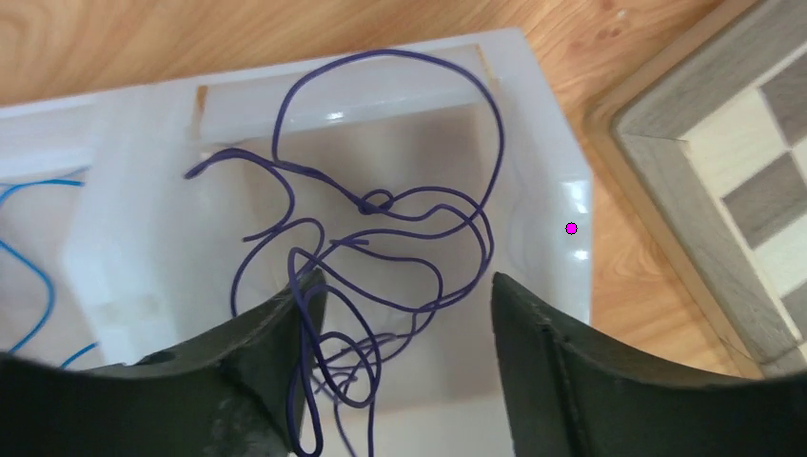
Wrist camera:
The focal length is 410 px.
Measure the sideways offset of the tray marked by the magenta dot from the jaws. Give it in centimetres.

4.2 cm right to line up with the tray marked by the magenta dot.

